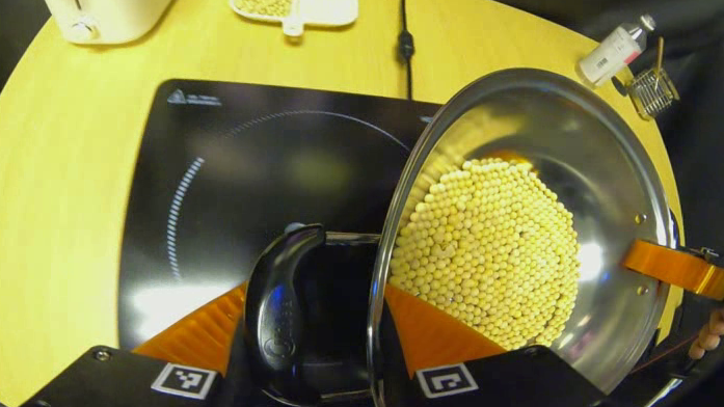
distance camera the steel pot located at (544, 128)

20.0 centimeters

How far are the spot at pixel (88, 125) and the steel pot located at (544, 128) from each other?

37.5 centimeters

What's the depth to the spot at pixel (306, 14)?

30.4 centimeters

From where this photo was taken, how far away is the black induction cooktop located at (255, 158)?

22.0 centimeters

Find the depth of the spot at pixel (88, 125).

21.8 centimeters

